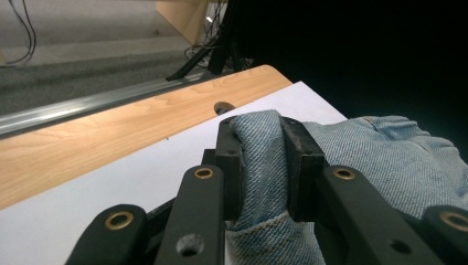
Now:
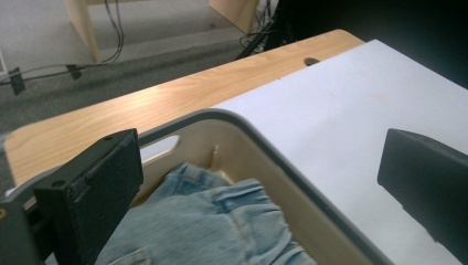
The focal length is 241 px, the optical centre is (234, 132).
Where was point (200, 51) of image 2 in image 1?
[138, 60]
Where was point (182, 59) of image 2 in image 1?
[115, 67]
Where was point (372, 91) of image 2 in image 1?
hidden
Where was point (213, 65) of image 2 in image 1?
[151, 77]
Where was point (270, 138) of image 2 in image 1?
hidden
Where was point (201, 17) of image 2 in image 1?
[145, 21]
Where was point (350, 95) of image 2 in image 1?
hidden
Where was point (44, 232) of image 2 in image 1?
on the gripper
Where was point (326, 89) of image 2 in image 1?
hidden
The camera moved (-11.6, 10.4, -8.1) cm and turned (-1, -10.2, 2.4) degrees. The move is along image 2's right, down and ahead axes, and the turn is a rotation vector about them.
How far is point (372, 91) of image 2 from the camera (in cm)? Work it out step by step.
Match in image 1: hidden, so can't triangulate
Estimated depth: about 47.2 cm
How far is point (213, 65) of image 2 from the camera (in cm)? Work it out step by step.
Match in image 1: (151, 77)
Lens distortion: small
Without the rotation = (151, 77) rotated by (1, 10.2, -2.4) degrees = (194, 78)
Shift in x = 194 - 213 = -19 px
Pixels from centre = 194 - 234 = -40 px
Depth = (focal length * move right - pixels from centre * move ahead) / shift = (241 * (-11.6) - (-40) * (-8.1)) / (-19) = (-2795.6 - 324) / (-19) = -3119.6 / (-19) = 164.2 cm
